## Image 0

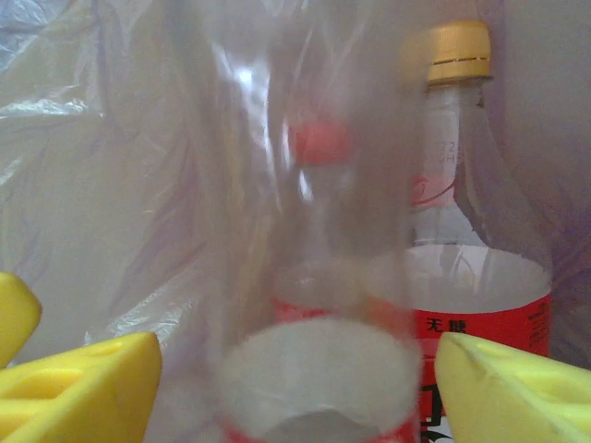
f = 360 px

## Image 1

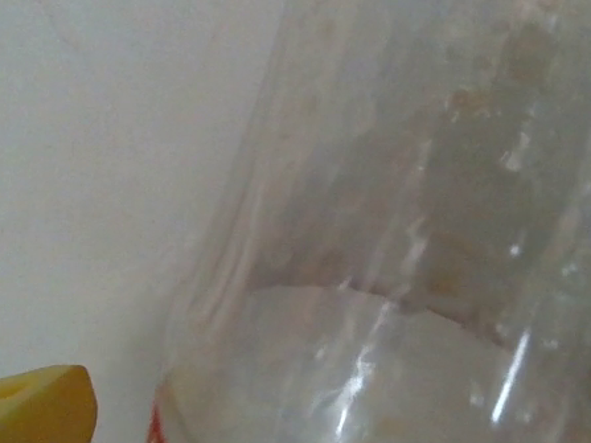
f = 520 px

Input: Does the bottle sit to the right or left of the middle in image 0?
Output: right
